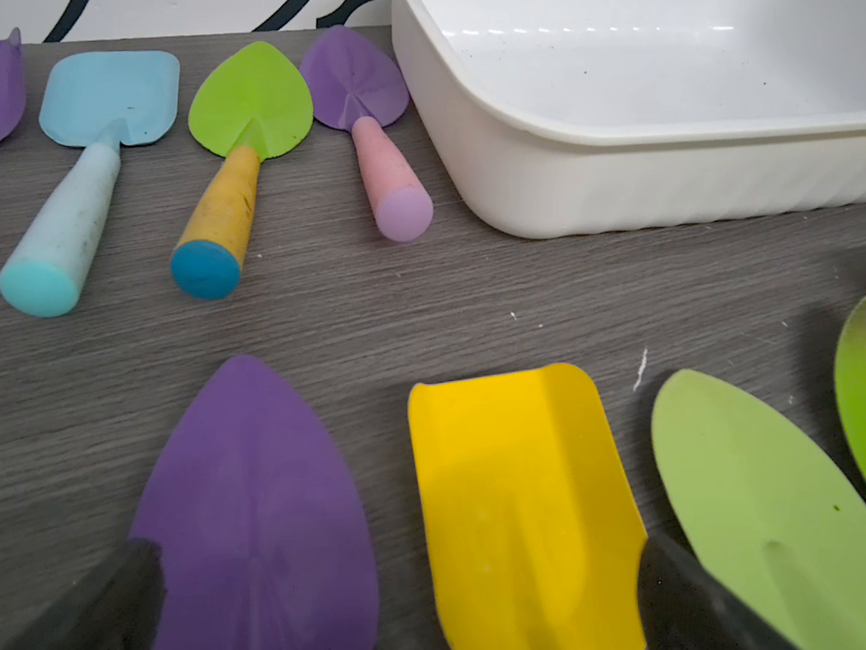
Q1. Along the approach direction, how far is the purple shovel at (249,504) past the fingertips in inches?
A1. 1.7

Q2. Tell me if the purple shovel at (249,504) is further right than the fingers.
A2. no

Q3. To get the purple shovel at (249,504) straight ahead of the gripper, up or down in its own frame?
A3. down

